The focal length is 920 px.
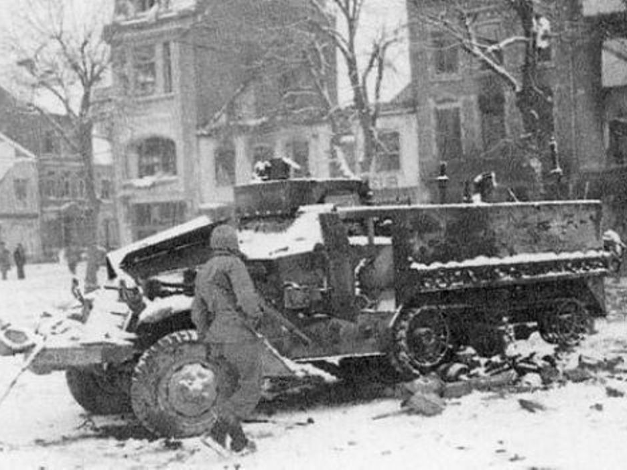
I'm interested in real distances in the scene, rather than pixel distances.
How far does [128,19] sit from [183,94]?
3.87m

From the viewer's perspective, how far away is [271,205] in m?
10.1

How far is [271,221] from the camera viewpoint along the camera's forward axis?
989cm

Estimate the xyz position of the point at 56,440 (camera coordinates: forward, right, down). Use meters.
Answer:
(8.13, -2.26, 1.81)

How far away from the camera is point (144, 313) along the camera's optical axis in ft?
26.8

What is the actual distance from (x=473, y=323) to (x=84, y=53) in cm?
2322

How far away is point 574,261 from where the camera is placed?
1081cm

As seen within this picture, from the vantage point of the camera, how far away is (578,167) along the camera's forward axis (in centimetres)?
2818

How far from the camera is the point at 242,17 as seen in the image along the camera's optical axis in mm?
37835

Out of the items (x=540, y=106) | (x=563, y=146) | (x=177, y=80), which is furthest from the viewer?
(x=177, y=80)

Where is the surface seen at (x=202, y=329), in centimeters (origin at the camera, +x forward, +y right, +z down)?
(739, -89, 75)

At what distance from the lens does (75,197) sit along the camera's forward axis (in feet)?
176

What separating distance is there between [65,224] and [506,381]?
45738 millimetres

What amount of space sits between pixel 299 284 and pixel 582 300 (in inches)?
162

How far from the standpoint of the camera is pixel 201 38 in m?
36.7

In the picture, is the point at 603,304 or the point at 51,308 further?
the point at 51,308

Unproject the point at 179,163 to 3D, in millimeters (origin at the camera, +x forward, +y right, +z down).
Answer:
(36884, -5363, -2849)

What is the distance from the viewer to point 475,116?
30914mm

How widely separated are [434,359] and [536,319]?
1.96 metres

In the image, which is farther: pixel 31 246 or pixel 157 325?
pixel 31 246

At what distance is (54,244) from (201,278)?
46829mm

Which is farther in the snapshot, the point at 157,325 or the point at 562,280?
the point at 562,280

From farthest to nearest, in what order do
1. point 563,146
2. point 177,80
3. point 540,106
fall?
point 177,80 > point 563,146 > point 540,106
